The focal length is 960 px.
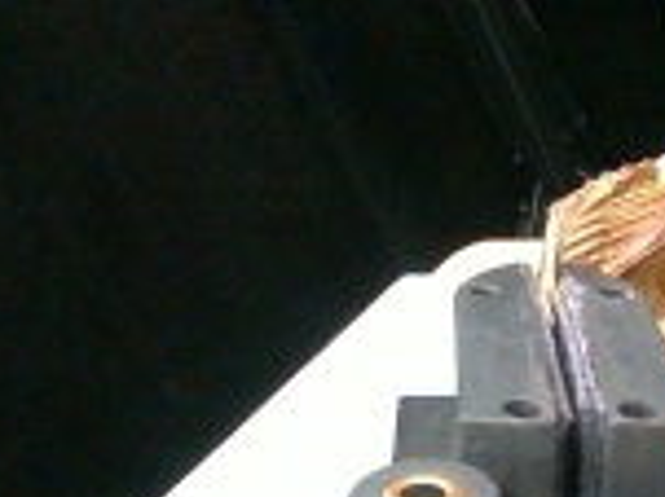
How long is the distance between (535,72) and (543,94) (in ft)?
0.127

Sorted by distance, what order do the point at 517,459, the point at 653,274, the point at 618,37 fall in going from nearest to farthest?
the point at 517,459
the point at 653,274
the point at 618,37

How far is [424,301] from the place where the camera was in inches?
22.97

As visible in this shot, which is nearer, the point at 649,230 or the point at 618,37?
the point at 649,230

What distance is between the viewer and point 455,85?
157.6 centimetres

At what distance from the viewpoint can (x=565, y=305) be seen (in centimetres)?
10.8

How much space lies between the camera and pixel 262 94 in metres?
1.400

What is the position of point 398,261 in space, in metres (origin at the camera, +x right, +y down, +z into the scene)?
(0.109, 0.022, 1.536)

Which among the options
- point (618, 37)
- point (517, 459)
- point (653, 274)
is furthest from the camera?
point (618, 37)

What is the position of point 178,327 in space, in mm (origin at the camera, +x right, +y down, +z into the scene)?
(-205, 110, 1340)

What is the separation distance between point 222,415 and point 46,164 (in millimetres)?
413

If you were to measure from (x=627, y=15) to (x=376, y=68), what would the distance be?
0.387 m

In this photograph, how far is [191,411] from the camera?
1.351m

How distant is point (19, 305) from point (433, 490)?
1219 millimetres

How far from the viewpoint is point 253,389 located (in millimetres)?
1402

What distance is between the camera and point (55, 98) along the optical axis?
1248mm

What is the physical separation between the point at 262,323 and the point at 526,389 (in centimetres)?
133.2

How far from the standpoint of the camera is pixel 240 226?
4.546 feet

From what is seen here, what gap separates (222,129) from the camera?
1369 mm

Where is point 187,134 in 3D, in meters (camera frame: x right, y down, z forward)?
(-0.190, -0.153, 1.341)

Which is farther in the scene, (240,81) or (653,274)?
(240,81)

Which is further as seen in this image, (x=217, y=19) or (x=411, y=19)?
(x=411, y=19)
